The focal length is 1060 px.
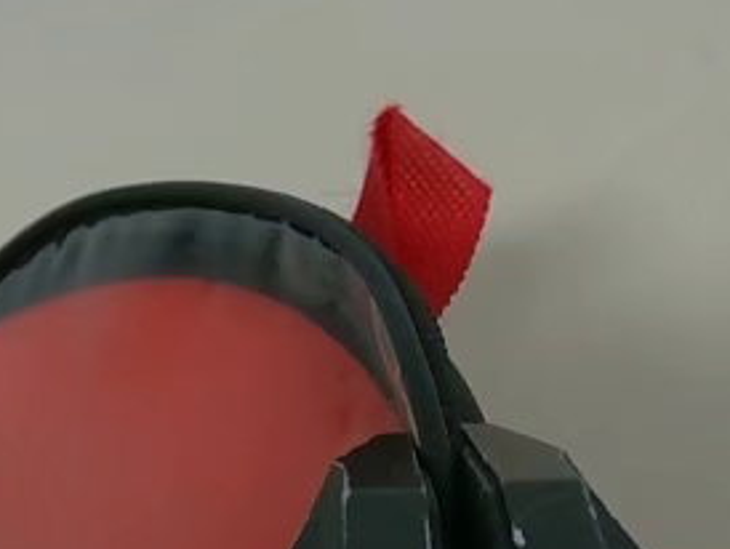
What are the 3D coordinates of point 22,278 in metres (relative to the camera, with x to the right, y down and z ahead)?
(-0.055, 0.001, 0.166)

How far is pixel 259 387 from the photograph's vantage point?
0.389 ft

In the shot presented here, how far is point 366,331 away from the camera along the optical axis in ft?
0.370

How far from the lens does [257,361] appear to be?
122mm

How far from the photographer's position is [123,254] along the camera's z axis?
15.2cm

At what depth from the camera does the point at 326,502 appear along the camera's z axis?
76 millimetres

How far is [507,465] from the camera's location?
3.11 inches

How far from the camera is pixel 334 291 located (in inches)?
4.86

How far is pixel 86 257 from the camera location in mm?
158

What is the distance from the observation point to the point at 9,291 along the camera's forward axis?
16.6cm
